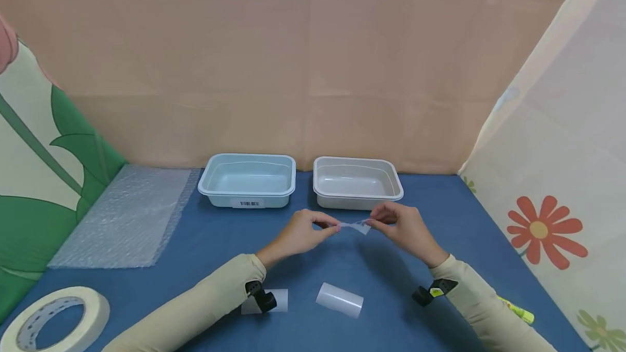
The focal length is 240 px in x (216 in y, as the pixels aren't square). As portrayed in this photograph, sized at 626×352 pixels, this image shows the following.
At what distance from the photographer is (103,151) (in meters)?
0.63

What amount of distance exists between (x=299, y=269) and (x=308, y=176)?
327 millimetres

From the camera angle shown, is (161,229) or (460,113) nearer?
(161,229)

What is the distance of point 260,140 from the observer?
0.66m

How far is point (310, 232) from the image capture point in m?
0.44

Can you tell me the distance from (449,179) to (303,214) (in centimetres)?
57.7

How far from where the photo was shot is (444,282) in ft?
1.26

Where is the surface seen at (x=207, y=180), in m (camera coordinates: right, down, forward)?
(-0.264, 0.013, 0.617)

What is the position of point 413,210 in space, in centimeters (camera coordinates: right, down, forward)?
(18.2, 6.9, 44.2)

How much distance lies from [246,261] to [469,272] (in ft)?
1.12

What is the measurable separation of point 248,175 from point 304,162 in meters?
0.17

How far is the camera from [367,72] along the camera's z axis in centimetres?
53.7

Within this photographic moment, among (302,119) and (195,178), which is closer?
(302,119)

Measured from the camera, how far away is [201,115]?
0.60 metres

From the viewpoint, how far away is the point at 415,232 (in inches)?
16.55

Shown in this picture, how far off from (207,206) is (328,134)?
0.37 metres

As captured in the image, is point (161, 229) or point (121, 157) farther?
point (121, 157)

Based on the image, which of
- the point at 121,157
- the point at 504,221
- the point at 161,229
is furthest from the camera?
the point at 121,157

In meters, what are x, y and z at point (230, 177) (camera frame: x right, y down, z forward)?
(-0.213, 0.004, 0.635)

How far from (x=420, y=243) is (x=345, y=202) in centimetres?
22.4

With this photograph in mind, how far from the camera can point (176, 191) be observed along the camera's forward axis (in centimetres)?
65.0

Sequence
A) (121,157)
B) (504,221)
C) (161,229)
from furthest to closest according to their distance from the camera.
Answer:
(121,157), (504,221), (161,229)

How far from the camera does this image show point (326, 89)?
558 mm
